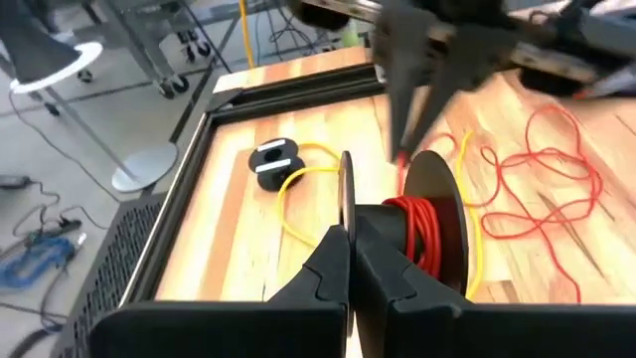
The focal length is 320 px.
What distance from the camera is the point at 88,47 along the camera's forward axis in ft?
4.851

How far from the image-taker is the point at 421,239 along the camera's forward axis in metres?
0.114

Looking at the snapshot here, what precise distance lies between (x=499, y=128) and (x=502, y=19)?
272 mm

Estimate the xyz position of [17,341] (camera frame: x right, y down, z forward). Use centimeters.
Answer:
(-118.3, 62.2, 124.8)

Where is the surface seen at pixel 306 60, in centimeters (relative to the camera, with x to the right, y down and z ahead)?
(-2.8, -24.5, 64.5)

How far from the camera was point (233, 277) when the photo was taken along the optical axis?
1.132 ft

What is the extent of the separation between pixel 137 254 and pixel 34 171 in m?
2.132

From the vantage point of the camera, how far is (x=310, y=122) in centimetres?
50.2

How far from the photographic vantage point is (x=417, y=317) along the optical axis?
5.0 cm

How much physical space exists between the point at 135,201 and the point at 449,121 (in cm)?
70.0

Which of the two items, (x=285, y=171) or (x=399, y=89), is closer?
(x=399, y=89)

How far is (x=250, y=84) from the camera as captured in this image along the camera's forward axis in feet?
2.066

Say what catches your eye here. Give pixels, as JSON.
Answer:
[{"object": "yellow cord", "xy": [280, 197]}]

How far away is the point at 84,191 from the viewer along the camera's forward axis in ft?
5.966

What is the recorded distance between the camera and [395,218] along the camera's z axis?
0.117 meters

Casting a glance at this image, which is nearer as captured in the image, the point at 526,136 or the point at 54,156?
the point at 526,136

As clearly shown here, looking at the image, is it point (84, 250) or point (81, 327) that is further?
point (84, 250)

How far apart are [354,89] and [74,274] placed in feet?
5.117
